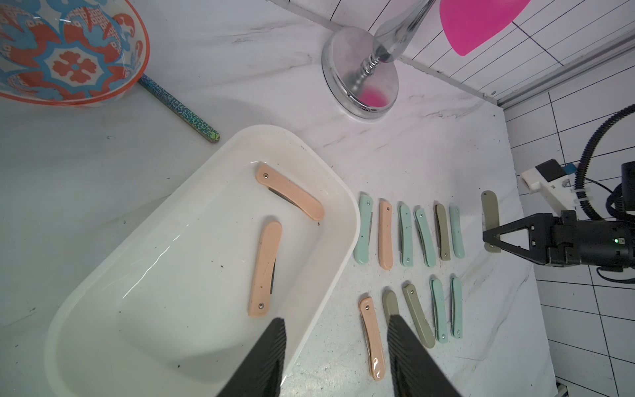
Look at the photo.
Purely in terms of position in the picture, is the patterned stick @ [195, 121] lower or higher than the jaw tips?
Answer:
higher
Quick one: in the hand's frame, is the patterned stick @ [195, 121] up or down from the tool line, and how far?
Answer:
up 4.8 cm
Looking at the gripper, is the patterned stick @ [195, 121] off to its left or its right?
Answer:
left
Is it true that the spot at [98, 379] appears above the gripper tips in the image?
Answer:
no
